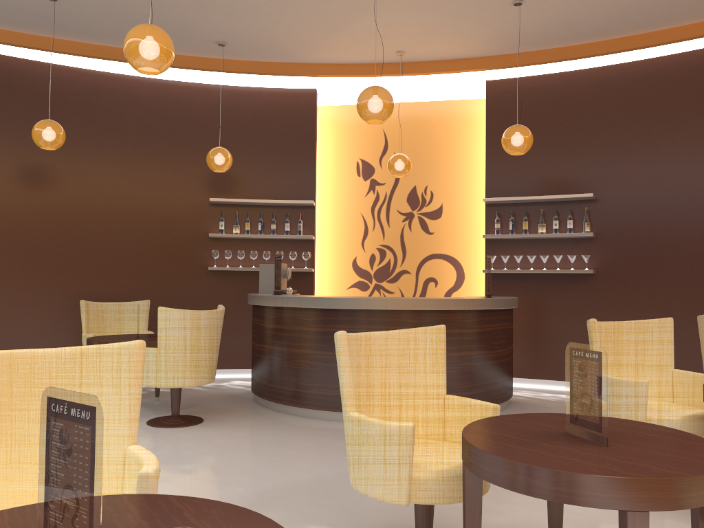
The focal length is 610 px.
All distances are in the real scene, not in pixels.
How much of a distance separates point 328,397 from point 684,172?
15.0ft

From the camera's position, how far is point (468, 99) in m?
8.72

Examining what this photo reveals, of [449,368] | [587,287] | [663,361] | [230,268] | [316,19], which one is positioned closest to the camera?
[663,361]

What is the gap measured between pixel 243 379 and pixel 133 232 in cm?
229

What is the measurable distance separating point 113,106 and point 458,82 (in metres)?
4.40

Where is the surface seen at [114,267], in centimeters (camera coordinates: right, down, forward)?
(-292, 5, 750)

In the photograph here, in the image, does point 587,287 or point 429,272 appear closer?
point 587,287

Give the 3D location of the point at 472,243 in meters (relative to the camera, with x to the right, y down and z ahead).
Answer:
(1.66, -0.28, 8.38)

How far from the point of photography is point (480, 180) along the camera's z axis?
27.5 feet

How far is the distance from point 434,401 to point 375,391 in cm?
31

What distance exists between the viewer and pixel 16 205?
7024mm

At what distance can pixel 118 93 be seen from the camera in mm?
7574

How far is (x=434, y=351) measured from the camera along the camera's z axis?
120 inches

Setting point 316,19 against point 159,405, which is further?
point 316,19

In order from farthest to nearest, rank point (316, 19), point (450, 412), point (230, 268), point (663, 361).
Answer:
point (230, 268)
point (316, 19)
point (663, 361)
point (450, 412)

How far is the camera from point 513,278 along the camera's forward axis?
7.48 metres

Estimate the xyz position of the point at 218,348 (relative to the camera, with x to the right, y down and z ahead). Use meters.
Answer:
(-1.17, 0.74, 5.34)

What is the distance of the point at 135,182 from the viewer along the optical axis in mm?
7619

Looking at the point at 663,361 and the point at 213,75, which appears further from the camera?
the point at 213,75

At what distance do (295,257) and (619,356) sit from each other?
455 cm

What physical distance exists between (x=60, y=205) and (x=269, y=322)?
3247 mm

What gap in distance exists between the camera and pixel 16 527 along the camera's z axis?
133 cm

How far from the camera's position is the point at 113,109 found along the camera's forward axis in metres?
7.54
